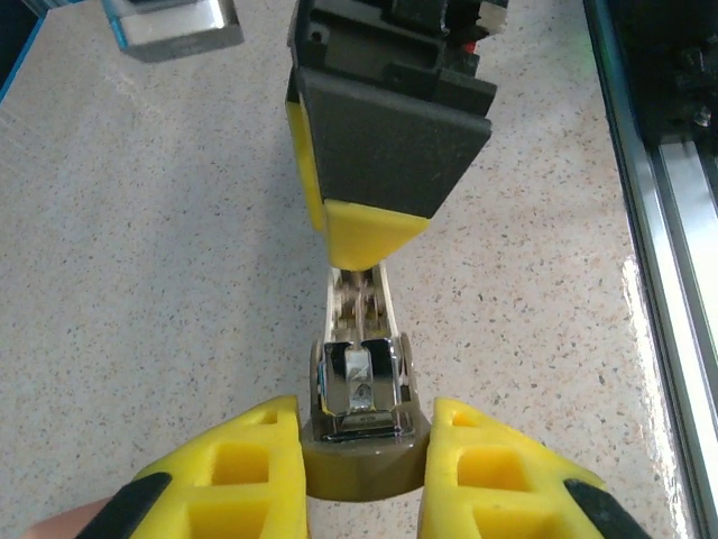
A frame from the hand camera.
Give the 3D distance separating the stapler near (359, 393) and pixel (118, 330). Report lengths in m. 0.347 m.
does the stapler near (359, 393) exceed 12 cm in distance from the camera No.
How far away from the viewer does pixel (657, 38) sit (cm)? 31.1 cm.
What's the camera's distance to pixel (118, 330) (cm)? 36.6 cm.
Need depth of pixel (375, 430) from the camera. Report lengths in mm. 78 mm.
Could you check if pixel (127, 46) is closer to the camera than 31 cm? Yes.
